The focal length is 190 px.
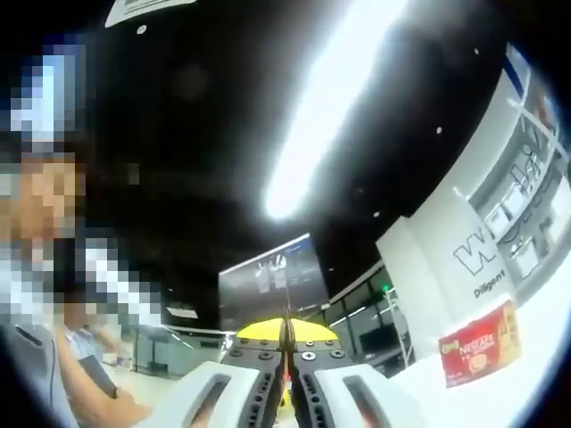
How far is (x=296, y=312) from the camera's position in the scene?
2.269 ft

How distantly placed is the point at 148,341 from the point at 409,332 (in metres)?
6.244

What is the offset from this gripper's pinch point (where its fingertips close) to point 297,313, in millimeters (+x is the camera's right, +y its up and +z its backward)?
(32, -268, -561)

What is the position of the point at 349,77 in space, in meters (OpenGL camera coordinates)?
(0.487, 1.194, -1.038)

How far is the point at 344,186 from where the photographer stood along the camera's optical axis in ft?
7.148

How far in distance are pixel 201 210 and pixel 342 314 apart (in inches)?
157.16

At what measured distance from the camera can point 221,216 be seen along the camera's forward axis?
230.3 centimetres

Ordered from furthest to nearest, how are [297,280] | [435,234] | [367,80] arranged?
[435,234] → [367,80] → [297,280]

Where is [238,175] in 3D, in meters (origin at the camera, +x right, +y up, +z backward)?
(-0.521, 0.607, -1.950)

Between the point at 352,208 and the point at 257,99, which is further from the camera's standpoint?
the point at 352,208

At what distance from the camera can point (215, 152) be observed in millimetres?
1724

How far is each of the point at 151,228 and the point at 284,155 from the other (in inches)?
85.10

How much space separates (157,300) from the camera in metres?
3.786

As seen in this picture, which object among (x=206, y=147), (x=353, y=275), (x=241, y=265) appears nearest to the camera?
(x=241, y=265)

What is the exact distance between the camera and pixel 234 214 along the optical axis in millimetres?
2309

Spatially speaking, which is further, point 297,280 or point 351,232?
point 351,232

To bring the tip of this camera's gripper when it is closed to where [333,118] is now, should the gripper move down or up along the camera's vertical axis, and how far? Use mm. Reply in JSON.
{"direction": "up", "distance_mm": 1002}

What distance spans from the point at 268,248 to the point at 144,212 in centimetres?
190.3

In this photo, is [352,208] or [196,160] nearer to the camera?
[196,160]

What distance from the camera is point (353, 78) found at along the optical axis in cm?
103.9

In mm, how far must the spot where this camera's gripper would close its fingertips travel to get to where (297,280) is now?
647

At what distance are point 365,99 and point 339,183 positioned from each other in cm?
104.3

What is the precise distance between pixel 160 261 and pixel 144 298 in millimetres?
1848

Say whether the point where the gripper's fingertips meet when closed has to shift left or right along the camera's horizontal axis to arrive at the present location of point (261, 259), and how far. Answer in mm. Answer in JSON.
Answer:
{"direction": "left", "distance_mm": 131}

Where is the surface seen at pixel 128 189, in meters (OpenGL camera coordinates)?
(-2.021, 0.532, -1.750)

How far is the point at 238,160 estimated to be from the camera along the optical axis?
1833mm

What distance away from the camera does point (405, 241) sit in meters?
2.404
